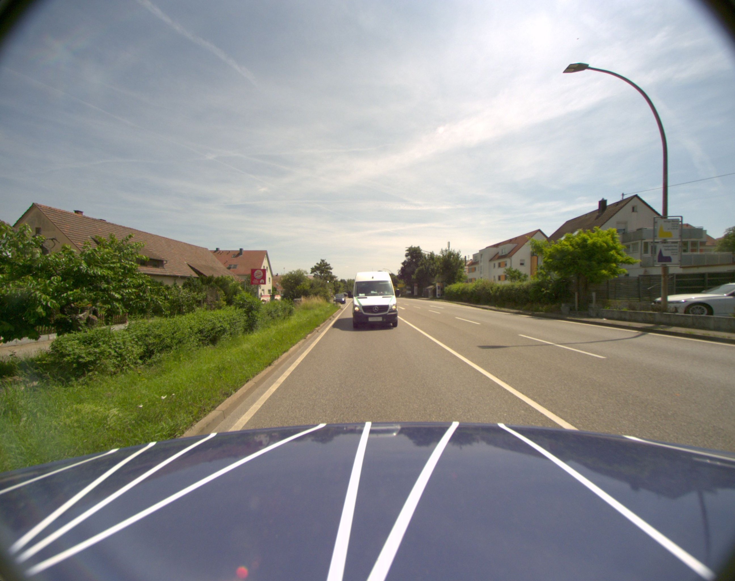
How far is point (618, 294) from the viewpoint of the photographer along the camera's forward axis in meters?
14.4

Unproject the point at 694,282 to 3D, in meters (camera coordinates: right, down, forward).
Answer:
(18.21, -0.63, 14.44)

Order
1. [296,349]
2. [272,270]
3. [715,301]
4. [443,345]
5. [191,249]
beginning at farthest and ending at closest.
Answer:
[272,270]
[191,249]
[715,301]
[443,345]
[296,349]

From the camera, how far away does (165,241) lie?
1461 inches

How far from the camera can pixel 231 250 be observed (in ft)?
200

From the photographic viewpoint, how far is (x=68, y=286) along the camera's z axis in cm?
594

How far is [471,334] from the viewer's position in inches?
380

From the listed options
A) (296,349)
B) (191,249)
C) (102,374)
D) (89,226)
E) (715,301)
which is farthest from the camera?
(191,249)

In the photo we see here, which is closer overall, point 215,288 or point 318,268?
point 215,288

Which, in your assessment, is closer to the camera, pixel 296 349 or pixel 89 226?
pixel 296 349

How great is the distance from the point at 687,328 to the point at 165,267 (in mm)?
43052

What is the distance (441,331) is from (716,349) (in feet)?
23.1

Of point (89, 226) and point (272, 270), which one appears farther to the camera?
point (272, 270)

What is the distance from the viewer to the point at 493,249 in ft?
193

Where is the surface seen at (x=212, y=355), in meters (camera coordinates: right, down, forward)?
(-4.54, 1.79, 7.50)

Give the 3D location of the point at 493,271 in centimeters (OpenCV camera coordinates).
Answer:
(2811, -481, 5804)

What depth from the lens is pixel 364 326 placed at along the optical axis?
10.6 meters

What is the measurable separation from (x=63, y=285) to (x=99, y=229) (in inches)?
1241

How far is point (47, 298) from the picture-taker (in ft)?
17.2

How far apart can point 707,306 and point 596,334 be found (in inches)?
194

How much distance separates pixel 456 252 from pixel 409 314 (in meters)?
33.7

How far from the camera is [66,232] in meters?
23.5

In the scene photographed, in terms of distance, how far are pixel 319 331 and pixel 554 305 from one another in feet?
45.8
